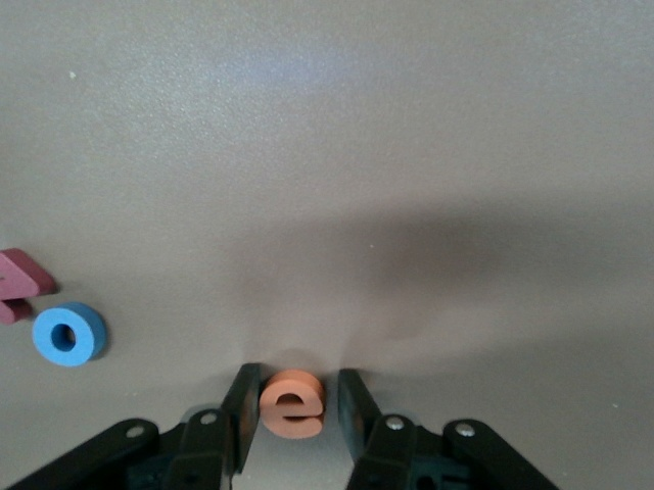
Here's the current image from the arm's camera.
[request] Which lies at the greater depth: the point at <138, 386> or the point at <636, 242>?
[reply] The point at <138, 386>
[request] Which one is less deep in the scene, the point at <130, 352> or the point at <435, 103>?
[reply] The point at <435, 103>
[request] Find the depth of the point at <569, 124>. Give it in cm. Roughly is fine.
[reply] 13 centimeters
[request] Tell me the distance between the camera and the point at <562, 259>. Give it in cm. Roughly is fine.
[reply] 14 centimeters
